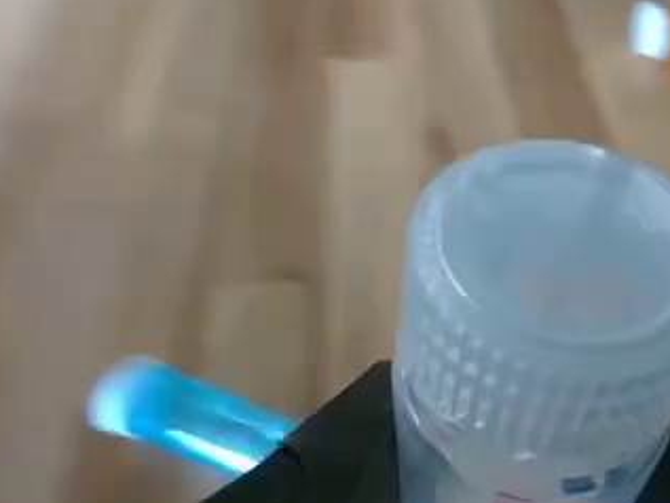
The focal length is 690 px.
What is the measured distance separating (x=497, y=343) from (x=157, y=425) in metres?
0.188

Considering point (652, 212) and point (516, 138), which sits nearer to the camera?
point (652, 212)

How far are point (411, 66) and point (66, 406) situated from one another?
0.748 feet

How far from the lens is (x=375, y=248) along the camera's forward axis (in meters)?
0.287

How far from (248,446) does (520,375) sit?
17.4 cm

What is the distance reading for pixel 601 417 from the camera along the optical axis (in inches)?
2.53

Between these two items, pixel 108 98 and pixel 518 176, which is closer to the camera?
pixel 518 176

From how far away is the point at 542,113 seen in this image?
328 mm

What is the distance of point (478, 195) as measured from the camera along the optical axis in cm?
7.4

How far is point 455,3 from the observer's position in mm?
397

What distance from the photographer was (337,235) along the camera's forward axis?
0.966 ft

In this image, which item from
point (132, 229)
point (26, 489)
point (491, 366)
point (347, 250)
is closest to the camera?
point (491, 366)

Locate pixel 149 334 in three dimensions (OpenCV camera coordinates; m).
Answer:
(-0.069, 0.032, 0.275)

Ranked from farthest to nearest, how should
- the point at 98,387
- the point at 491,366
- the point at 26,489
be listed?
the point at 98,387 > the point at 26,489 > the point at 491,366

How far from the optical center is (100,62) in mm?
395

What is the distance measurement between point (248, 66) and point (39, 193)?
0.121 metres

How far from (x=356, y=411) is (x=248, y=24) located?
0.355 metres

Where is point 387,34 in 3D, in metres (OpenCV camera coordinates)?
(0.030, -0.120, 0.384)

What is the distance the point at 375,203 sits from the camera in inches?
11.94

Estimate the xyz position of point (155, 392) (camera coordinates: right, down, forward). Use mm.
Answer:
(-57, 46, 233)

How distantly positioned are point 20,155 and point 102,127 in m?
0.038

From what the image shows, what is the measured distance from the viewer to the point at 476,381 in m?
0.067
